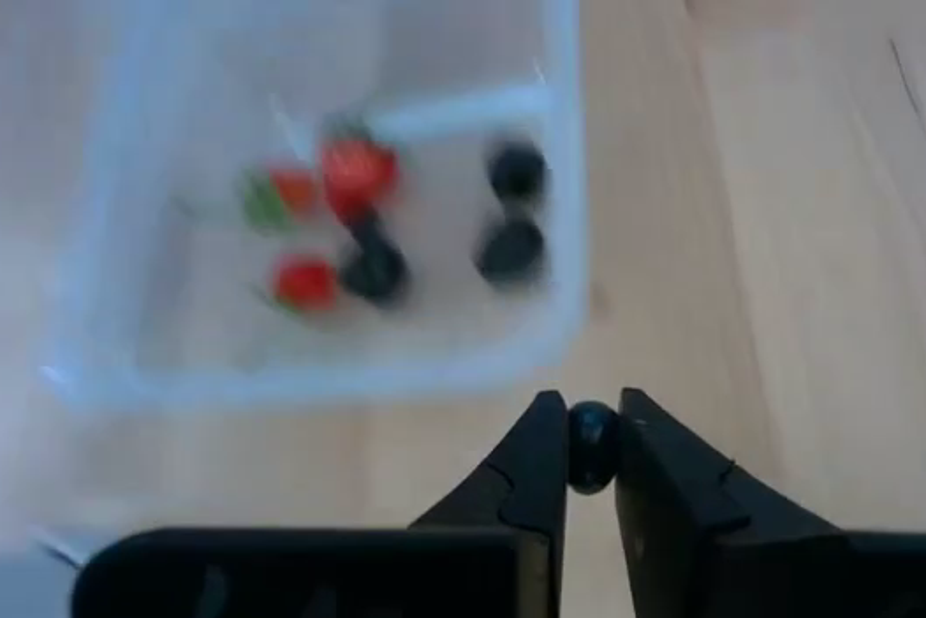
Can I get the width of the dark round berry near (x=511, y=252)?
About 2.7 centimeters.

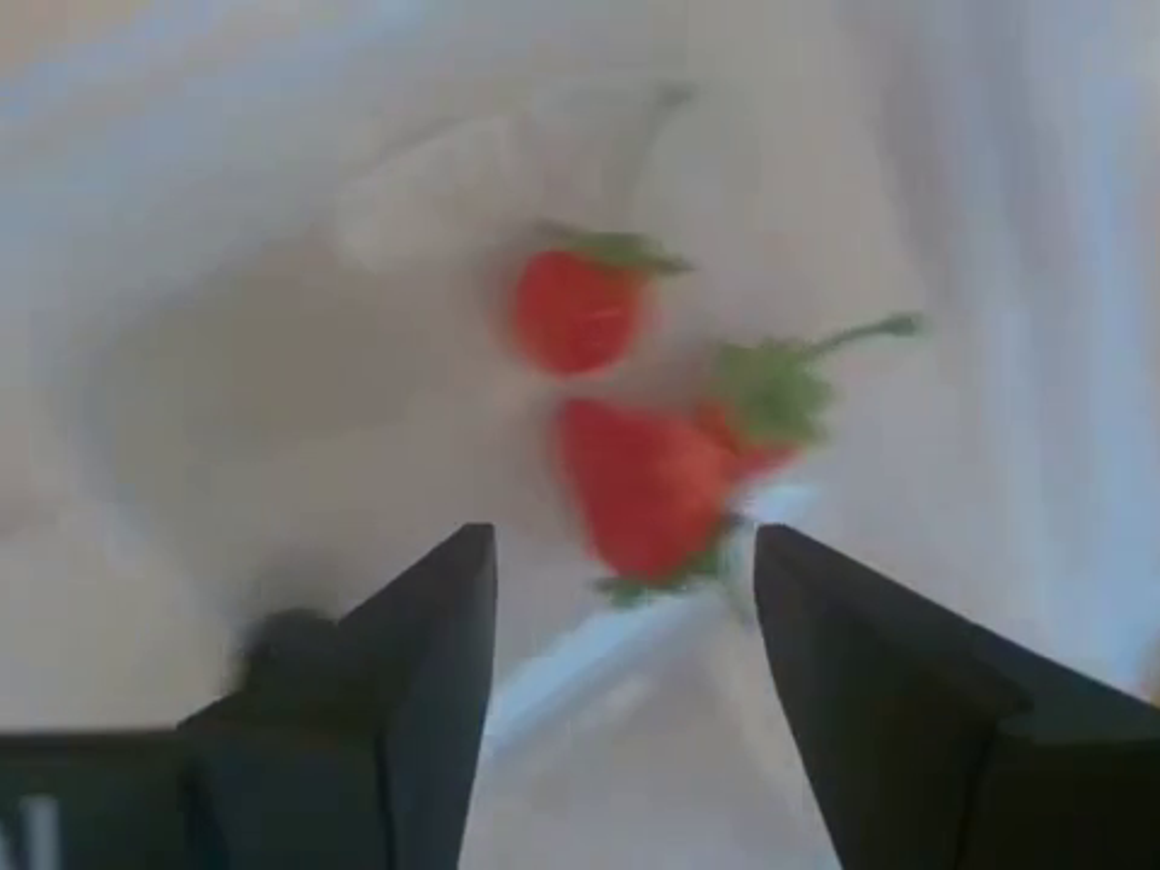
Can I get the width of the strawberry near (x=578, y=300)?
About 2.4 centimeters.

